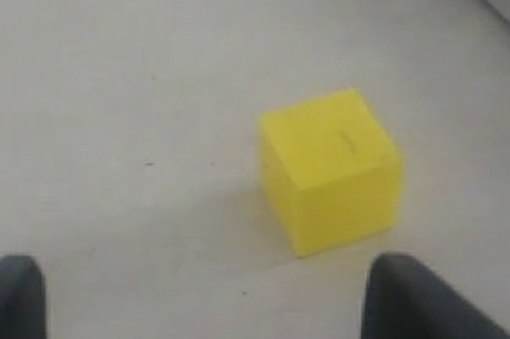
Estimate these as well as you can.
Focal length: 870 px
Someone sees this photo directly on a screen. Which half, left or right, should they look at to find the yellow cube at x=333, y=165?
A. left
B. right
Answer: B.
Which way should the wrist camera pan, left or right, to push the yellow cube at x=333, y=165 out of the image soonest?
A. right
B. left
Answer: B.
